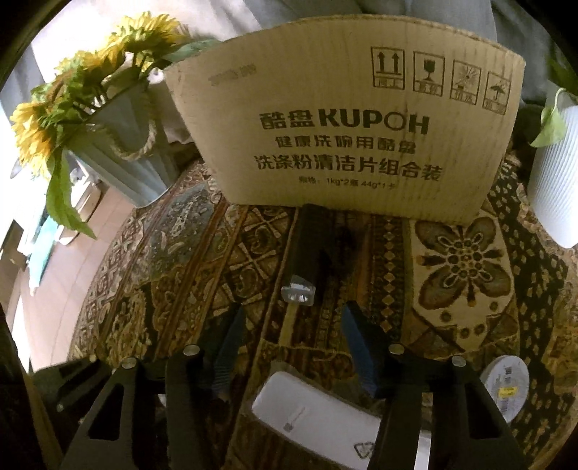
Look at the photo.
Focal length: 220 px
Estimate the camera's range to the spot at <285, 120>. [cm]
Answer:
12.0 centimeters
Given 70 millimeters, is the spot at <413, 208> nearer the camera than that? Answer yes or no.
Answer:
no
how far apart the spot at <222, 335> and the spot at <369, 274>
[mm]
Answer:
108 millimeters
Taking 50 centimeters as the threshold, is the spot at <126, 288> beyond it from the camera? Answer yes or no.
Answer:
no
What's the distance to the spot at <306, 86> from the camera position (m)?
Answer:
0.097 meters
